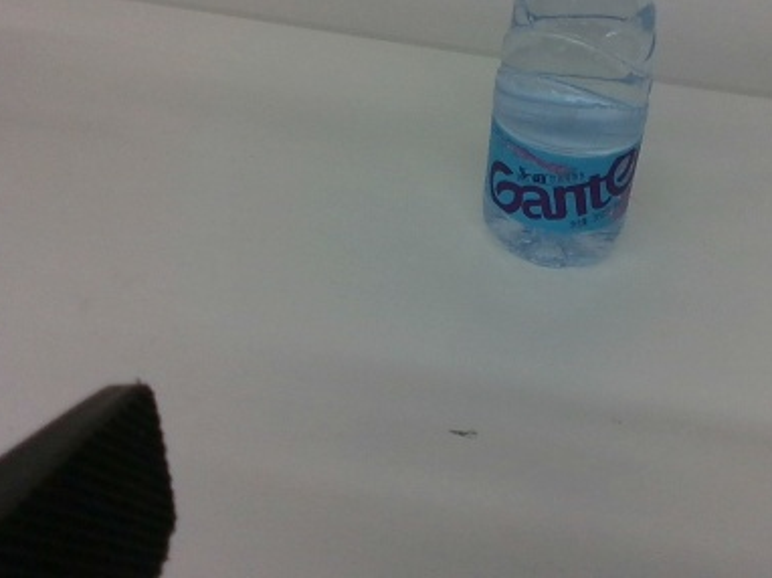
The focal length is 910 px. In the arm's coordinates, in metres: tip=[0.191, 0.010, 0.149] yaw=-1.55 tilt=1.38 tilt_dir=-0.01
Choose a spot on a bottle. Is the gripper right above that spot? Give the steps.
Bottle: at (572, 85)
Spot straight below the gripper: below the picture
Gap right in the picture ≈ 0.033 m
Gap up in the picture ≈ 0.234 m
Picture right, in the arm's axes = (cos(yaw), sin(yaw)) = (cos(-1.55), sin(-1.55)) = (0.021, -1.000)
Picture up, in the arm's axes = (-sin(yaw), cos(yaw)) = (1.000, 0.021)
Move = gap right × picture right + gap up × picture up = 0.033 × (0.021, -1.000) + 0.234 × (1.000, 0.021) = (0.235, -0.028) m
New position = tip + move = (0.191, 0.010) + (0.235, -0.028) = (0.426, -0.018) m
Distance to move = √(0.235² + (-0.028)²) = 0.237 m
Lined up (within 0.02 m)? 0.237 ≥ 0.02, so no
